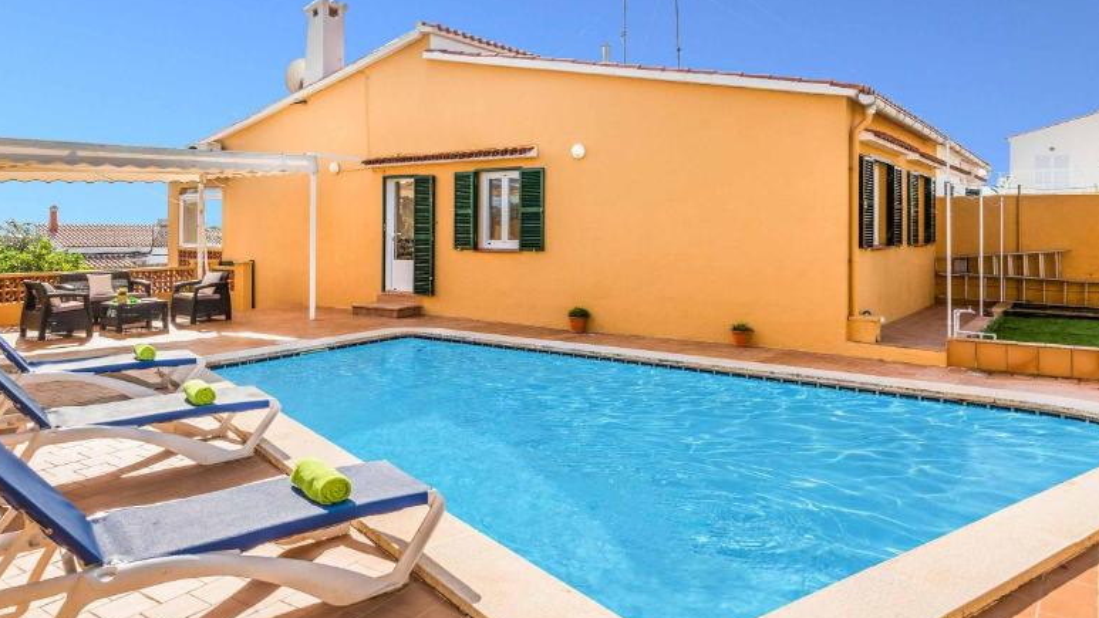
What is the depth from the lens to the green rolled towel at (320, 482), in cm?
447.3
